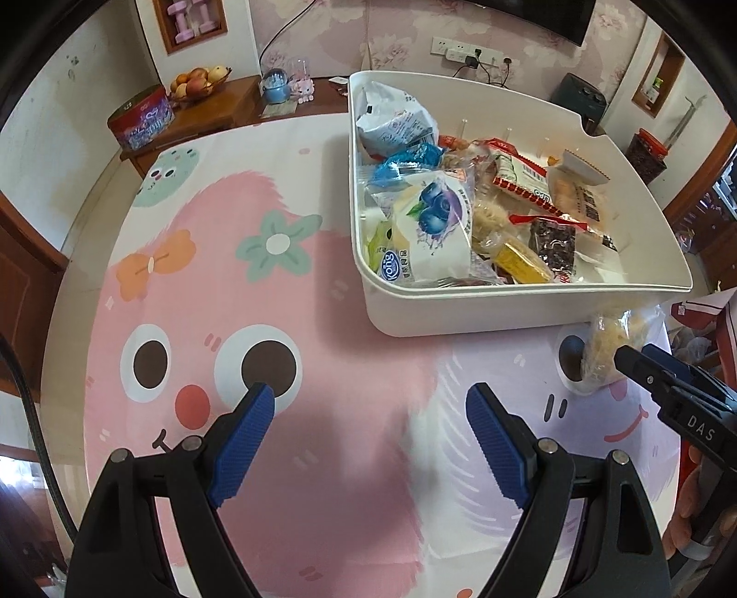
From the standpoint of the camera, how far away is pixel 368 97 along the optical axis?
0.675 ft

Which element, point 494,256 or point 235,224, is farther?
point 235,224

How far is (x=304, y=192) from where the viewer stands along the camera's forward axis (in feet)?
0.795

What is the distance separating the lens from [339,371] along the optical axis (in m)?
0.183

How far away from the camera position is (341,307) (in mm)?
200

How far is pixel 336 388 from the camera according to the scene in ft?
0.588

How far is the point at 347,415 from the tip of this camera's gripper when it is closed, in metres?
0.054

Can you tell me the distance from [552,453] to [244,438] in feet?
0.330

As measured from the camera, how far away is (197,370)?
0.592 ft

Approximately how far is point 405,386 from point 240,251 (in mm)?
169

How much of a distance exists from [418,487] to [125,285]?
310 millimetres

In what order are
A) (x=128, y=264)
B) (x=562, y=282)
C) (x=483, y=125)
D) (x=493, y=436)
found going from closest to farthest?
(x=493, y=436) → (x=562, y=282) → (x=128, y=264) → (x=483, y=125)

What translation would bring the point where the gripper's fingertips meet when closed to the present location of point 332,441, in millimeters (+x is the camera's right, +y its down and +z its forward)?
(-21, 47, 36)

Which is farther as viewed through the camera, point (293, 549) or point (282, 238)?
point (282, 238)

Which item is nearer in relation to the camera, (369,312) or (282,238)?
(369,312)

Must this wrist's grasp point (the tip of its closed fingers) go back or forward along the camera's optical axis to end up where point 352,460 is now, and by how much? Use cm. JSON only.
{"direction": "forward", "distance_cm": 3.1}

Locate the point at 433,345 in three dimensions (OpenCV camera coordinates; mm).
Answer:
(46, 23, 190)

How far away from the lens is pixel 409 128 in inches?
7.73

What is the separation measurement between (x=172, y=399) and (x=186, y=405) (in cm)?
1.4

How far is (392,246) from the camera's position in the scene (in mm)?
161

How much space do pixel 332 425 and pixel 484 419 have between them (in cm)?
10.6

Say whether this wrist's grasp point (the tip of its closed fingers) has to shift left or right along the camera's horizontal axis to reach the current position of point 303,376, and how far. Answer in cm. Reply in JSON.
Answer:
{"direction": "left", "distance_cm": 4.2}

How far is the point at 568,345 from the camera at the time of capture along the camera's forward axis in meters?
0.190

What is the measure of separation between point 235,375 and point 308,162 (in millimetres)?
218

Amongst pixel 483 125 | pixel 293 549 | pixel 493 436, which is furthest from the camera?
pixel 483 125

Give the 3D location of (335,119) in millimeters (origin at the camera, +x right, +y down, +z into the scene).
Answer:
(-39, -243, 295)

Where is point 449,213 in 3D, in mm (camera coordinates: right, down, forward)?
(46, -55, 146)
